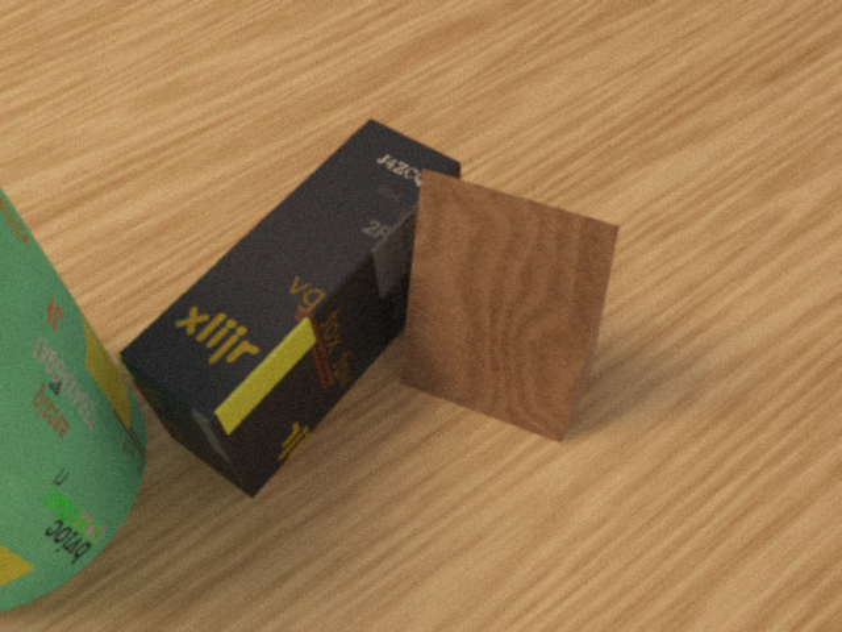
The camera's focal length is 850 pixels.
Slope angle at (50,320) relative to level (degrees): 89
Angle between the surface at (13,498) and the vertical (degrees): 2
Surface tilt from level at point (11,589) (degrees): 88
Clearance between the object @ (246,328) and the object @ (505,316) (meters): 0.005
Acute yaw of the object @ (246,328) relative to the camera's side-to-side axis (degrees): 53
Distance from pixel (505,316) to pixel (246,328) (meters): 0.069
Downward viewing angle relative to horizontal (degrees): 55
